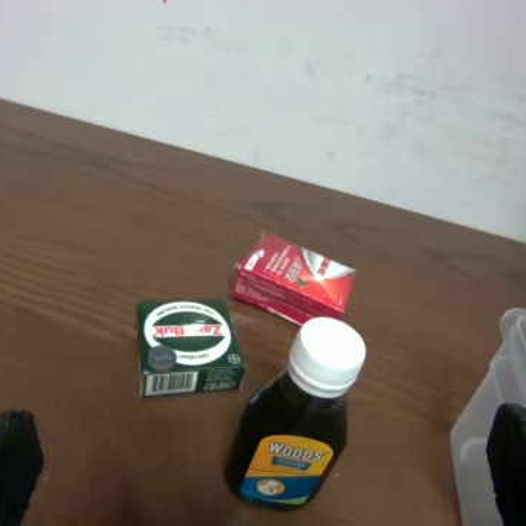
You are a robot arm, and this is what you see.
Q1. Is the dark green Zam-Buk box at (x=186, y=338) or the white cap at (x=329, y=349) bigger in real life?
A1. dark green Zam-Buk box

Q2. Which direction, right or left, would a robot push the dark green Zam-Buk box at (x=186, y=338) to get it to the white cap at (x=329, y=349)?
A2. right

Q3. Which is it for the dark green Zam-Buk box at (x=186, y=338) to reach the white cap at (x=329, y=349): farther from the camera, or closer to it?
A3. closer

